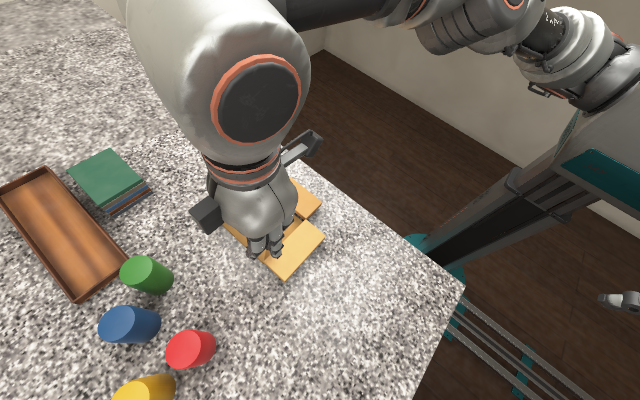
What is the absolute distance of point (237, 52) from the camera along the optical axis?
10.5cm

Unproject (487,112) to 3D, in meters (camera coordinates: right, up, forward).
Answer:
(1.455, 0.760, 2.166)

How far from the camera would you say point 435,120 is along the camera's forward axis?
2452 millimetres

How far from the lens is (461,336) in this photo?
144.9 centimetres

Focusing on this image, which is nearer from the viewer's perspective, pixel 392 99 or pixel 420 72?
pixel 420 72

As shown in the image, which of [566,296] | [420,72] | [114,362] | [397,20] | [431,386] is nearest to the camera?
[397,20]

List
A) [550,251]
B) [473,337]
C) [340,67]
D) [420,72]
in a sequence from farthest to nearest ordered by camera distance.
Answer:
[340,67] → [420,72] → [550,251] → [473,337]

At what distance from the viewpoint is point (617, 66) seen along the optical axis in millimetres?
432

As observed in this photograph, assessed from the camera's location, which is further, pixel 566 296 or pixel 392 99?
pixel 392 99

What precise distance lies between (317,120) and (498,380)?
7.142 feet

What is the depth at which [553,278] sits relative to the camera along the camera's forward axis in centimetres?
175.5

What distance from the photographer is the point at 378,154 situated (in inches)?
83.92

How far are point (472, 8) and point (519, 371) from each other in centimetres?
190.4

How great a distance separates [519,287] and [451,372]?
2.563 ft

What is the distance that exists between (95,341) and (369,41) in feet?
9.293

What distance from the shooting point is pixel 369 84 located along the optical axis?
2.608m

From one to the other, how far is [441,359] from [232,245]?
1477 mm

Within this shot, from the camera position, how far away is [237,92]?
0.362ft

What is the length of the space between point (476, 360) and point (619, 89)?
154.0 cm

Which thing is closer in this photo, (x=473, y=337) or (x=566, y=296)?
(x=473, y=337)

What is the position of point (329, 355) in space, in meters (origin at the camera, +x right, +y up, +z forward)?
(0.017, -0.286, 0.459)

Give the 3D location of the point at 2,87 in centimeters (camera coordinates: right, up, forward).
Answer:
(-85.5, 30.3, 67.2)

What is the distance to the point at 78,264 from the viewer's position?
47.4 centimetres
